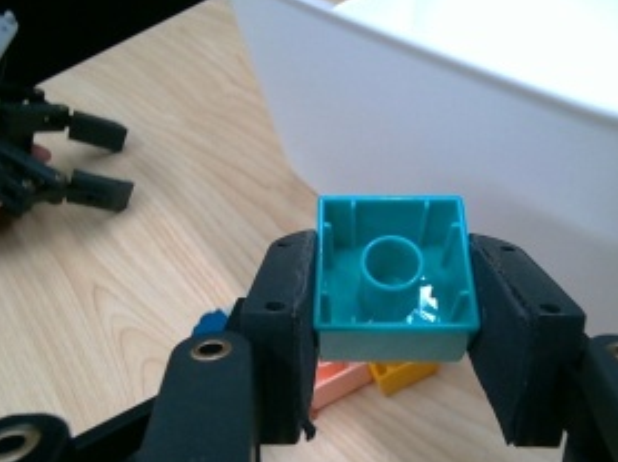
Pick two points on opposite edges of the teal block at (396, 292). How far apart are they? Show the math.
Physical size ≈ 3.5 cm
Endpoints: (396, 196), (396, 360)
Apparent size = 360 - 196 = 164 px
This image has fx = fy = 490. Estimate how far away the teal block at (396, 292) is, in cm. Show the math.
Distance from the camera = focal length * physical size / apparent size = 490 * 3.5 / 164 = 10.5 cm
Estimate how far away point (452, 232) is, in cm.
10.2
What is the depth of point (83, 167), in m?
0.394
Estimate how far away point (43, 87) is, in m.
0.496
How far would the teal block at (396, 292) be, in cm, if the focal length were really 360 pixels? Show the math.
Distance from the camera = focal length * physical size / apparent size = 360 * 3.5 / 164 = 7.7 cm
